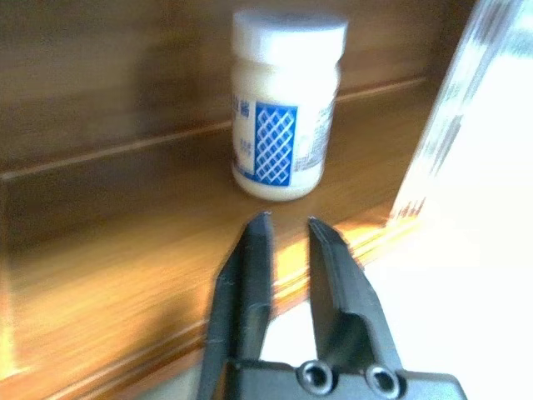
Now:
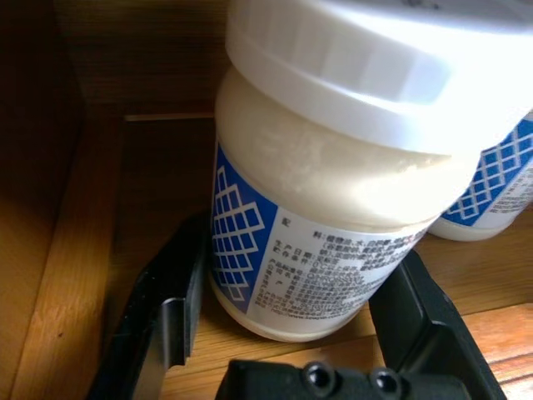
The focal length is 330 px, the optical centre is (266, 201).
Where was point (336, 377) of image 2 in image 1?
on the gripper
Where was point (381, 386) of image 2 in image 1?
on the gripper
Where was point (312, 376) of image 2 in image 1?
on the gripper
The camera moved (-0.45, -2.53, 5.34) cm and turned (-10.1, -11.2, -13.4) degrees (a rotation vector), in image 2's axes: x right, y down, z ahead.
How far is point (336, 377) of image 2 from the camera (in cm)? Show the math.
Match in image 1: it moves with the camera, so can't triangulate
Estimated depth ≈ 6.0 cm
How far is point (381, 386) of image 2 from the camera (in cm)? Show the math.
Match in image 1: it moves with the camera, so can't triangulate
Estimated depth ≈ 6.0 cm
